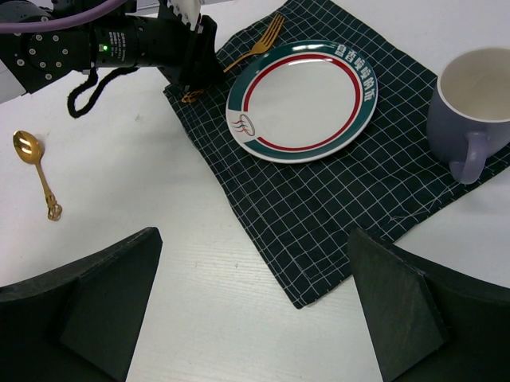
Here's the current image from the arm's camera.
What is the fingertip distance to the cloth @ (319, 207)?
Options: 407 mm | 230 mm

230 mm

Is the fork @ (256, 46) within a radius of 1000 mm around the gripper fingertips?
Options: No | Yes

Yes

